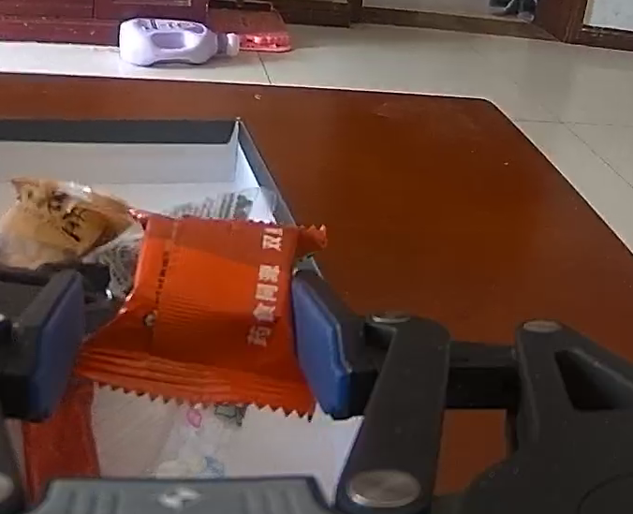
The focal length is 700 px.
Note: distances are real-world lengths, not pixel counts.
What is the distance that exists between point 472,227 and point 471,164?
9.0 centimetres

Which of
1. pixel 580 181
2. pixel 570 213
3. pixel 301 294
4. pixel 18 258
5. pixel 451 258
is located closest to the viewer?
pixel 301 294

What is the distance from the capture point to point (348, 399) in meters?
0.099

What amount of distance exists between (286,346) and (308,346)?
0.013 m

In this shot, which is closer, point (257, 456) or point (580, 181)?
point (257, 456)

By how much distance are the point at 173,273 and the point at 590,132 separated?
1948 mm

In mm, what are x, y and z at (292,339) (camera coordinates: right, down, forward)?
(-4, 15, 127)

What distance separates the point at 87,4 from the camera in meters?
1.780

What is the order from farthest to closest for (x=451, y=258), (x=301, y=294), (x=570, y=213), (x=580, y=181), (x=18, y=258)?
(x=580, y=181)
(x=570, y=213)
(x=451, y=258)
(x=18, y=258)
(x=301, y=294)

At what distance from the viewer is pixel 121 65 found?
1737 mm

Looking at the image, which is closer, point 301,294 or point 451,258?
point 301,294

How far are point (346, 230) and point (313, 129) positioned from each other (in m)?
0.130

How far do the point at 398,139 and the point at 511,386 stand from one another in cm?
42.7

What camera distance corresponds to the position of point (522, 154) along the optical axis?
0.513 m

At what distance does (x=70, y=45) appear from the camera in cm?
181.4

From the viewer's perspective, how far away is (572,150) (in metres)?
1.743

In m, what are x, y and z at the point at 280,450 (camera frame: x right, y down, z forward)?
(-0.011, 0.074, 0.257)

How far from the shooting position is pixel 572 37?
2.628 metres

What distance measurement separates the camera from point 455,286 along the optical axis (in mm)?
365

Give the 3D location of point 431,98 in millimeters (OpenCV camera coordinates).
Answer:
(101, -132, 582)

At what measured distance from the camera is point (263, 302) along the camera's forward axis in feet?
0.424

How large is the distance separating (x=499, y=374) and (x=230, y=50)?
190.4cm

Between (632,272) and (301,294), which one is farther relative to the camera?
(632,272)
